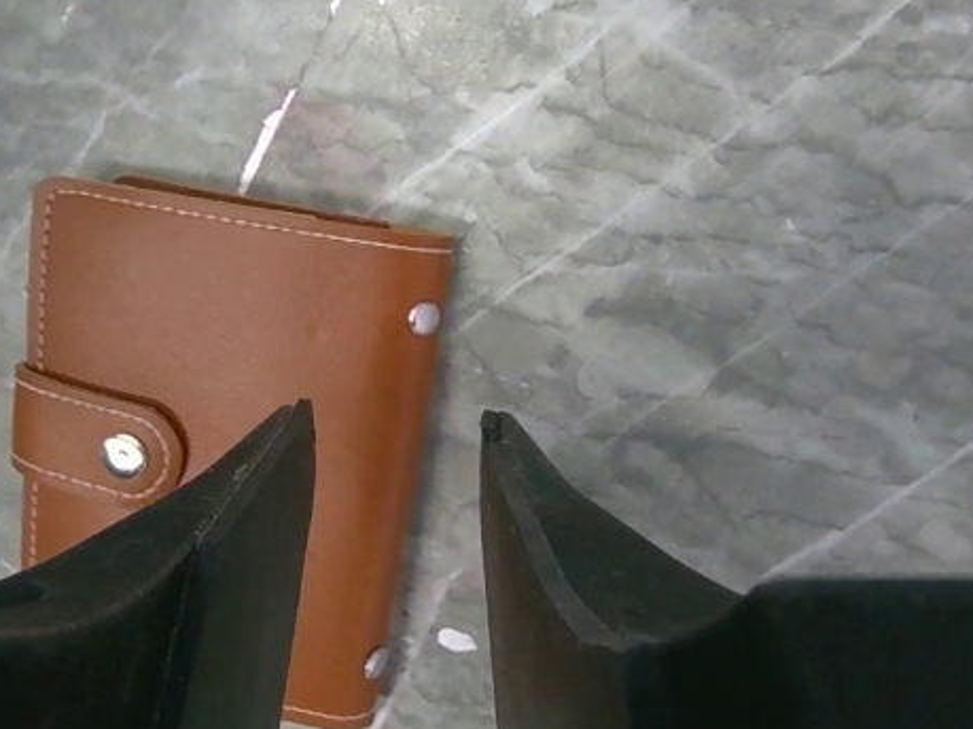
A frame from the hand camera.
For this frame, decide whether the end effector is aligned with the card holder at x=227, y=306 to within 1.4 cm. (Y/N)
N

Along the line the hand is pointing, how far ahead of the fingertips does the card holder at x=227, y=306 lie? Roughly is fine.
roughly 0.03 m

